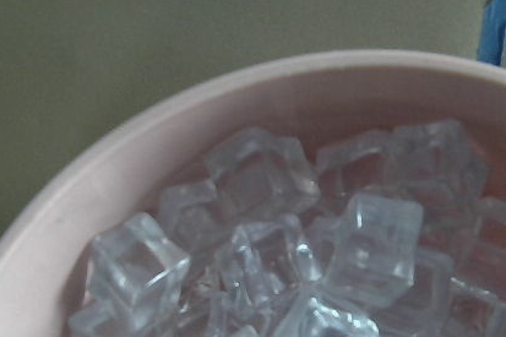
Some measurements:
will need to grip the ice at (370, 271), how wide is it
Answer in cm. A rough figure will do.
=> About 2 cm across.
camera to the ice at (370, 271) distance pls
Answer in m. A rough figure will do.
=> Its depth is about 0.15 m.
